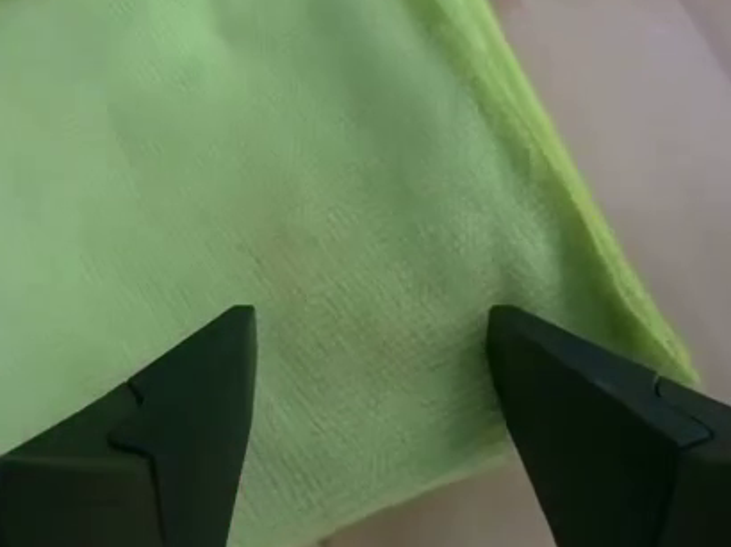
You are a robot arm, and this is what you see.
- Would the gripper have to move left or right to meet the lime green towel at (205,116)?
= left
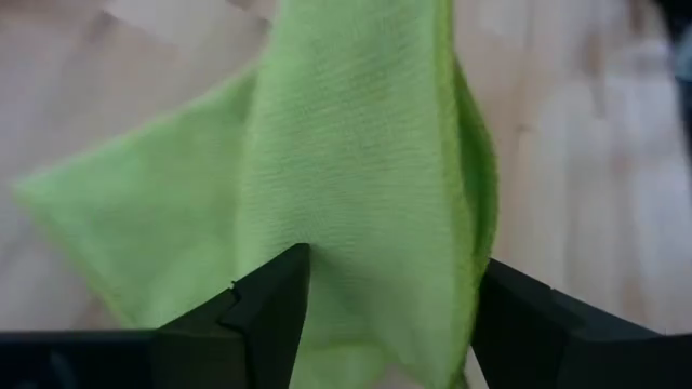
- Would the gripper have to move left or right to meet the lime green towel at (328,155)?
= left
